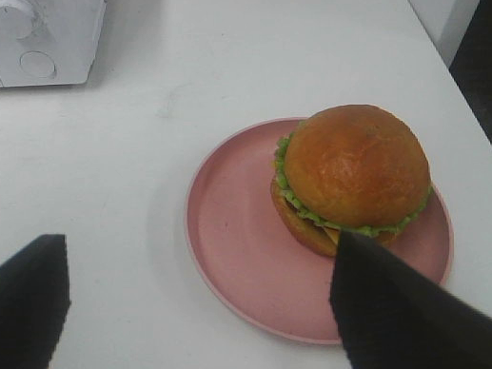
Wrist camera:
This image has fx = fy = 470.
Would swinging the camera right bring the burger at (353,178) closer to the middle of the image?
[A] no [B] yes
[B] yes

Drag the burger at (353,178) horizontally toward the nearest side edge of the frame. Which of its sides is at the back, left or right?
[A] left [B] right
[A] left

